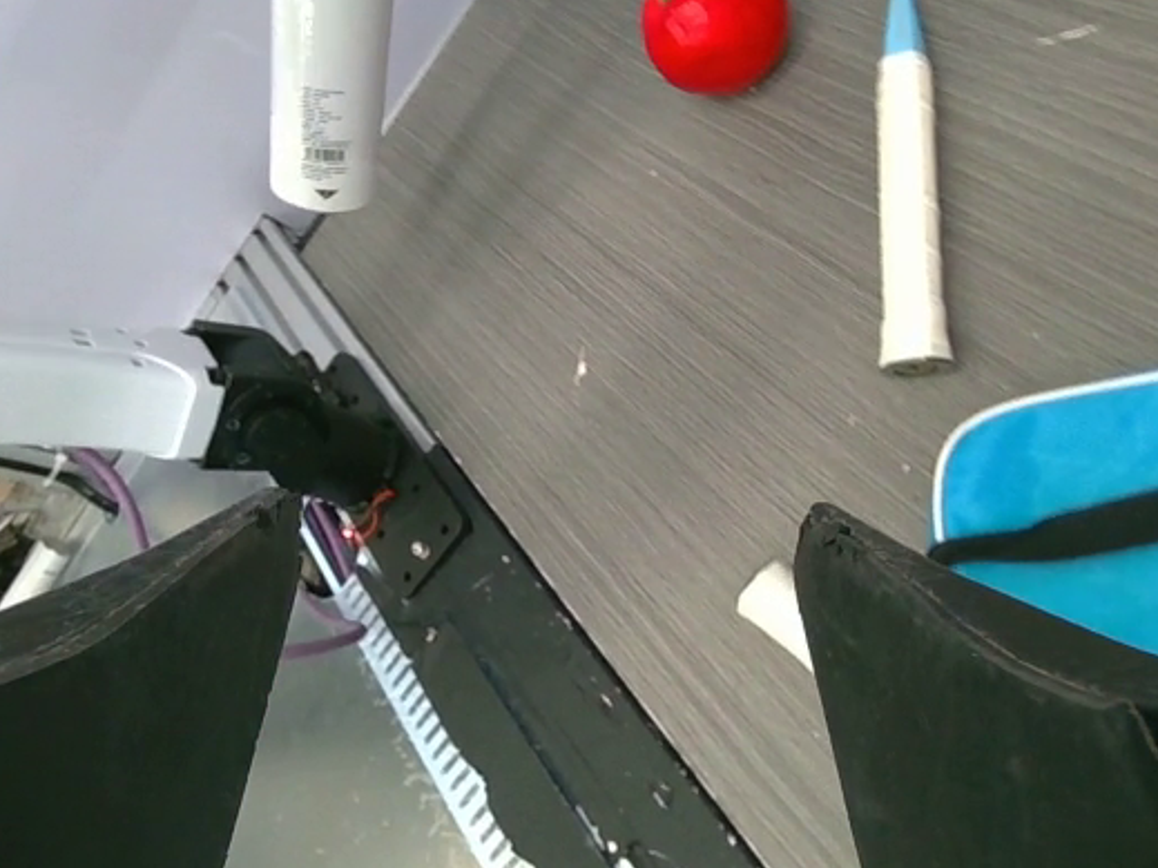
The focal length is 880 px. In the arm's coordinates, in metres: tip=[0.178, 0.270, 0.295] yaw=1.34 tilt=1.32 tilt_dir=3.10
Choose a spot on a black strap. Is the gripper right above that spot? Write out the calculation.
Black strap: pixel (1147, 518)
Spot straight below the gripper: (958, 661)
Error right in the image ≈ 0.077 m
Error up in the image ≈ 0.044 m
Image right, in the arm's axes = (cos(yaw), sin(yaw)) = (cos(1.34), sin(1.34)) = (0.229, 0.973)
Image up, in the arm's axes = (-sin(yaw), cos(yaw)) = (-0.973, 0.229)
Move = error right · image right + error up · image up = 0.077 · (0.229, 0.973) + 0.044 · (-0.973, 0.229) = (-0.025, 0.085) m
Goal = tip + move = (0.178, 0.270) + (-0.025, 0.085) = (0.153, 0.355) m
Distance to move = √((-0.025)² + 0.085²) = 0.089 m
Lined up (within 0.02 m)? 0.089 ≥ 0.02, so no
